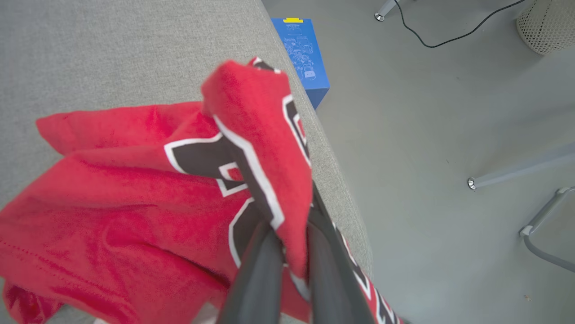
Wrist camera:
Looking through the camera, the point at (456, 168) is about 795 millimetres away.
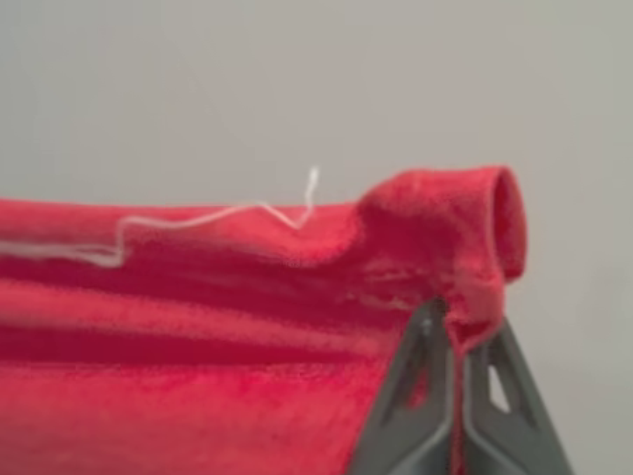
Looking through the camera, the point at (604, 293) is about 340 millimetres away.
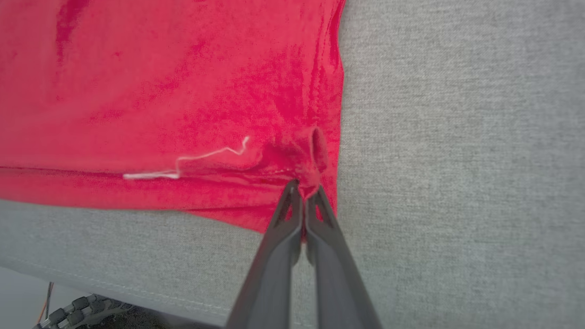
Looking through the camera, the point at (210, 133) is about 151 millimetres away.
